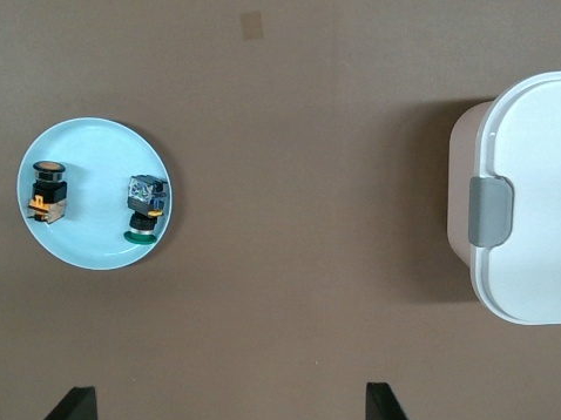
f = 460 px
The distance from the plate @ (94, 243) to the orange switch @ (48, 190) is 8.8 cm.
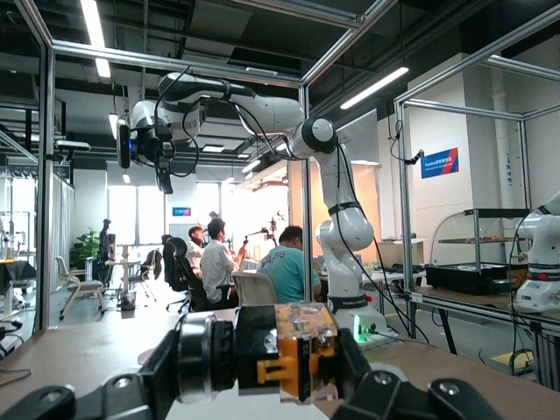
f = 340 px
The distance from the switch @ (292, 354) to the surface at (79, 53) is 178.8 cm.
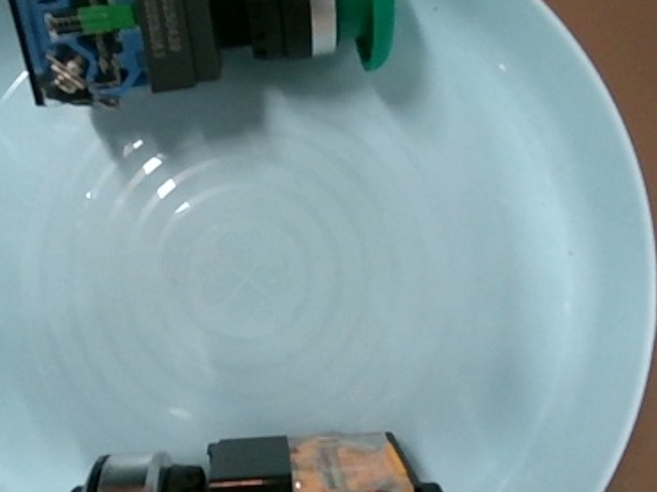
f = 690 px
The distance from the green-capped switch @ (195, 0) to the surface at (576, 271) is 10.7 cm.
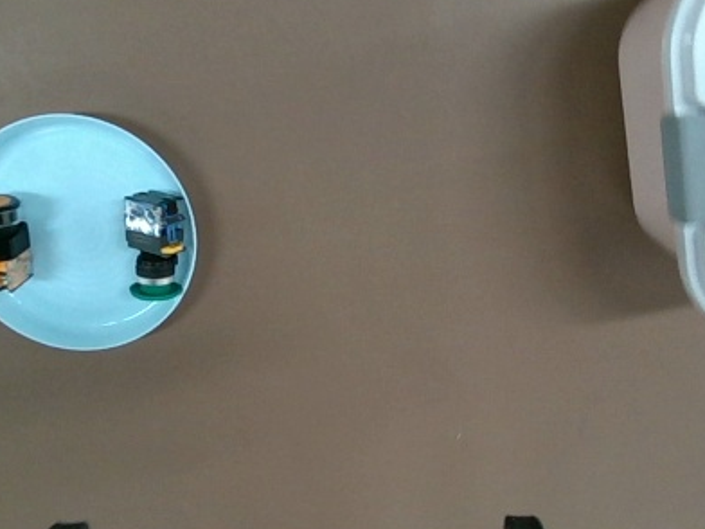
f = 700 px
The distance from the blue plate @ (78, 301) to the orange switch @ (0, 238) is 7.9 cm.
